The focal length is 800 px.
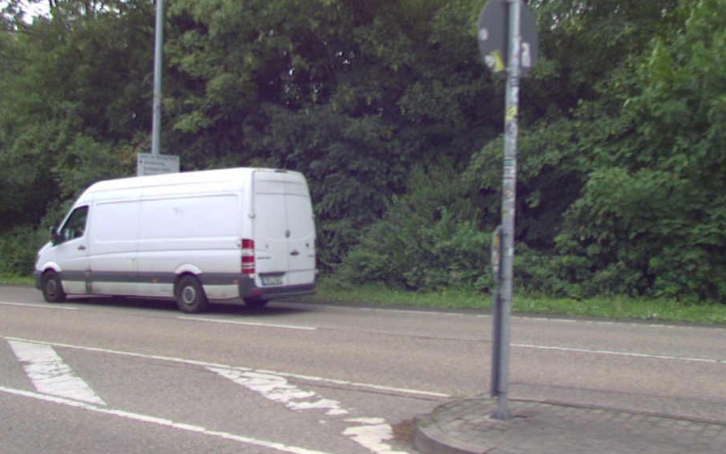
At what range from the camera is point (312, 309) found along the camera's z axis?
14.8 metres

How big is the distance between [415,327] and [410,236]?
4.61 meters

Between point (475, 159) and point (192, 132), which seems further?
point (192, 132)

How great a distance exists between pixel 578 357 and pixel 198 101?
13.9 m

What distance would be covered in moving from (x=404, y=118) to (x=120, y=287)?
8442 millimetres

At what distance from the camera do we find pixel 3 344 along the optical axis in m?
10.7

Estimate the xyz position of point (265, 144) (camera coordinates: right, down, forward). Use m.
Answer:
(-2.39, -1.96, 19.17)

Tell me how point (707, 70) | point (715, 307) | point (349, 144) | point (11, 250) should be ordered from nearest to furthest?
point (715, 307)
point (707, 70)
point (349, 144)
point (11, 250)

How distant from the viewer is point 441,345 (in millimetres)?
10105

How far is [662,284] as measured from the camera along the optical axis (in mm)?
14239

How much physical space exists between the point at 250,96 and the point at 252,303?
8767mm

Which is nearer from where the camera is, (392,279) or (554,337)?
(554,337)

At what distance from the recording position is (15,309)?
50.9ft

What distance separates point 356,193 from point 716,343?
6.14 meters

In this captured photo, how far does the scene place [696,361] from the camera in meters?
8.58

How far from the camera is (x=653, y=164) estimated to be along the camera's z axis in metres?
14.7

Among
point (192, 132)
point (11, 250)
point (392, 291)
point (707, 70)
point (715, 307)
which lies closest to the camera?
point (715, 307)

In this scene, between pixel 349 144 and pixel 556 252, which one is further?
pixel 349 144

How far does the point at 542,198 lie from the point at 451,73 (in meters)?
3.87

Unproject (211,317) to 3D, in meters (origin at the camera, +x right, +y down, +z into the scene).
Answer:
(-2.70, 1.56, 14.06)

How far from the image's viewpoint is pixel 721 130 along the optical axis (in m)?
13.1

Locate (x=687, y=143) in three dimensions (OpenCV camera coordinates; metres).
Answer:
(5.34, -1.35, 13.53)

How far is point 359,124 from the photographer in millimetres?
17265
